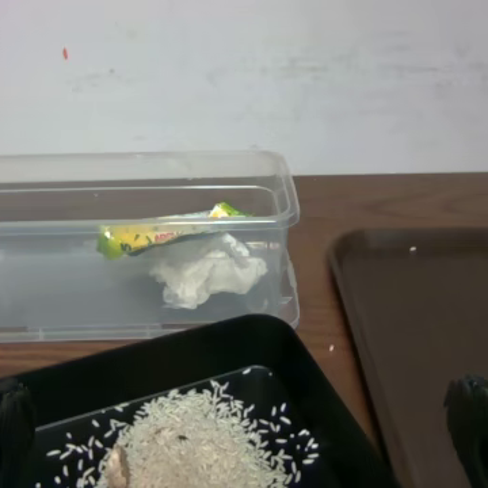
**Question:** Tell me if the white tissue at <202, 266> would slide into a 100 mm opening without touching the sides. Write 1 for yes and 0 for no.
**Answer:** 1

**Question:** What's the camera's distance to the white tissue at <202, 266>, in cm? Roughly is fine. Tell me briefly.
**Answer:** The white tissue at <202, 266> appears at a camera distance of 34 cm.

